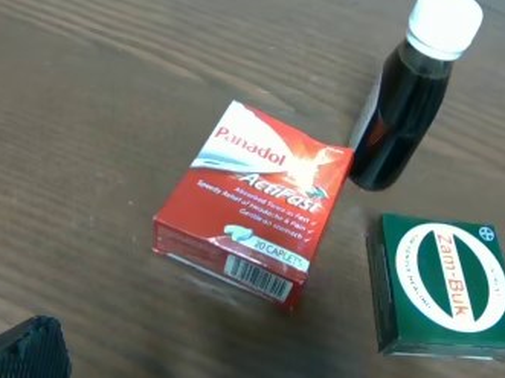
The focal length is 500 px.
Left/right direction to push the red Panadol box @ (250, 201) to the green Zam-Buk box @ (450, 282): right.
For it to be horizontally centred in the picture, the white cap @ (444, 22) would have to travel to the left.
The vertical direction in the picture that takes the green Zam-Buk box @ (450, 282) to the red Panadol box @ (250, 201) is up.
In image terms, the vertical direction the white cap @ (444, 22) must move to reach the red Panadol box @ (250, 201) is down.
